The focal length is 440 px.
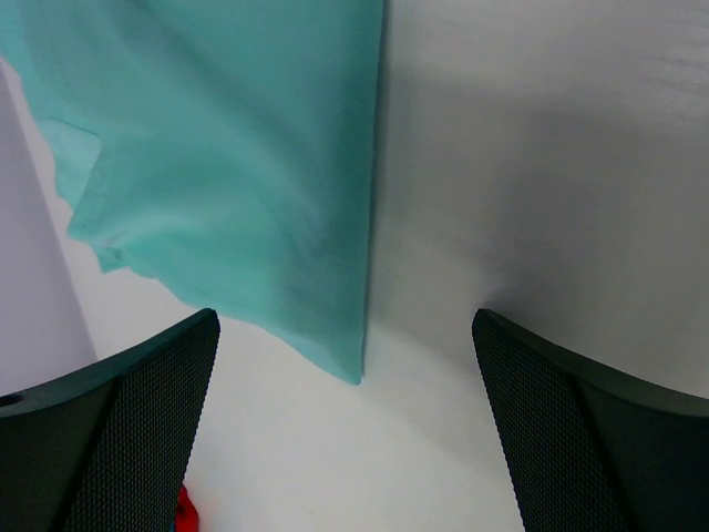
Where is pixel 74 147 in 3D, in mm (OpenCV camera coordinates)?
(-224, -96, 343)

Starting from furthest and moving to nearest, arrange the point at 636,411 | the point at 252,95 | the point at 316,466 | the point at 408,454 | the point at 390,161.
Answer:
the point at 316,466, the point at 408,454, the point at 252,95, the point at 390,161, the point at 636,411

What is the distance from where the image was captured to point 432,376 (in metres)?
0.173

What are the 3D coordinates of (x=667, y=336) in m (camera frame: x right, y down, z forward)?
(0.079, 0.017, 0.109)

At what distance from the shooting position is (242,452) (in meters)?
0.374

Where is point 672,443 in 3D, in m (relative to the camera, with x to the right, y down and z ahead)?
(0.044, 0.025, 0.060)

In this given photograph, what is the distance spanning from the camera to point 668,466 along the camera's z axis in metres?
0.061

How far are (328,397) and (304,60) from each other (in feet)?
0.548

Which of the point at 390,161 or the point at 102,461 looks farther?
the point at 390,161

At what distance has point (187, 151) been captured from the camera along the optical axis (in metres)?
0.214

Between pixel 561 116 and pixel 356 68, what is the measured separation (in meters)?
0.064

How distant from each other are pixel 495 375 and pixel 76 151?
0.359 m

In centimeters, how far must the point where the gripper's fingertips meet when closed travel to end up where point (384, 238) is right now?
3.5

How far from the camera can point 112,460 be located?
8.5 centimetres

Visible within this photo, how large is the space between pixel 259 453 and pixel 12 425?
315 millimetres

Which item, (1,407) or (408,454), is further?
(408,454)

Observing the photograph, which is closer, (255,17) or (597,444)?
(597,444)

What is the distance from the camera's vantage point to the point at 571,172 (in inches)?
4.30

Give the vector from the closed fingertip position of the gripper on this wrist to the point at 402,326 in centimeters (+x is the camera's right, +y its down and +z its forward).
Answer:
(2.2, 0.5, 2.5)

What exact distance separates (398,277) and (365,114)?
0.196 ft

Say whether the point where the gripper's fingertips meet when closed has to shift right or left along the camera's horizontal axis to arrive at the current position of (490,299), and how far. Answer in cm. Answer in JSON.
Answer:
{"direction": "right", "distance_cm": 4.7}

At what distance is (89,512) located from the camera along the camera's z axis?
0.078 meters

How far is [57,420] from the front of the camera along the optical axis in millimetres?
69

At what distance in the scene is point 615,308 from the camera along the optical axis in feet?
0.376

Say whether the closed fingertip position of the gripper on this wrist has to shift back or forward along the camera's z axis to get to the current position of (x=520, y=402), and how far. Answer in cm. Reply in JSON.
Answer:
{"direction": "back", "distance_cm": 3.4}

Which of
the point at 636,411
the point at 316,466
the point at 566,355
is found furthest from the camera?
the point at 316,466

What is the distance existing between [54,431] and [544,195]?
11.9 cm
